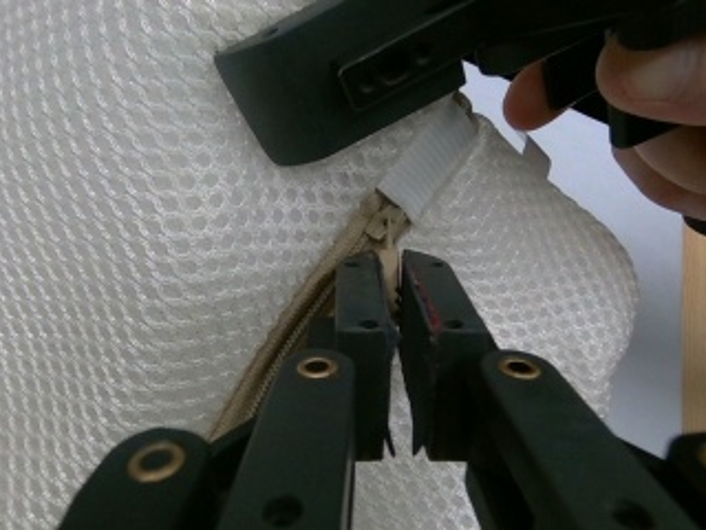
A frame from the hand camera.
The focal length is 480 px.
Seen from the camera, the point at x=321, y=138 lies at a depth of 10.3 cm.
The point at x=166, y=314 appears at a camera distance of 12.3 cm.
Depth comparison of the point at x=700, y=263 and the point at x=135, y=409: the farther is the point at x=700, y=263.
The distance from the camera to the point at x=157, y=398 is 12.3 cm.
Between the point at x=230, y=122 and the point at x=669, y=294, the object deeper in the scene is the point at x=669, y=294.
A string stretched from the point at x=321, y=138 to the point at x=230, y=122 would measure 2.8 cm.
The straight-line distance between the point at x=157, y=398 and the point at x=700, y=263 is 31.5 cm.
